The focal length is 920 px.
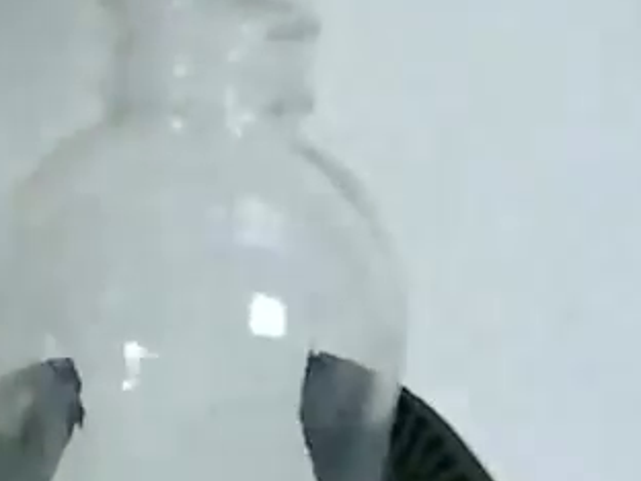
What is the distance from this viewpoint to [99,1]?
0.171m

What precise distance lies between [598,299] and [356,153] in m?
0.063

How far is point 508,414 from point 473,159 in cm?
5.8

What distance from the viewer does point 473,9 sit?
0.187 metres

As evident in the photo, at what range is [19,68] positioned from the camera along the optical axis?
17.1 centimetres

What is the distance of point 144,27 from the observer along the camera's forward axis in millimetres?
174

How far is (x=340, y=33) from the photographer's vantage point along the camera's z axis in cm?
18.2

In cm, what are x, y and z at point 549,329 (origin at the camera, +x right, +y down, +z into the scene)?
(4.9, 1.9, 20.6)

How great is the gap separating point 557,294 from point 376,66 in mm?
63

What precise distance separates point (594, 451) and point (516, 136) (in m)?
0.075

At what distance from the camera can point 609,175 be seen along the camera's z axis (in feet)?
0.656

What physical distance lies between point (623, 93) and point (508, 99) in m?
0.024

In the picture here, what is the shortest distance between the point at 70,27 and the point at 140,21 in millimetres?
13

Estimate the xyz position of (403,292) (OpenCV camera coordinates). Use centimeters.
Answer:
(1.7, 1.1, 19.6)

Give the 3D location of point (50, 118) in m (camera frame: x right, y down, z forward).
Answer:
(-0.051, -0.023, 0.174)

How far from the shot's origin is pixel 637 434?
0.216m

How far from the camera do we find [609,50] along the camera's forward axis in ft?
0.636

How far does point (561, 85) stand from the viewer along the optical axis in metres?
0.194
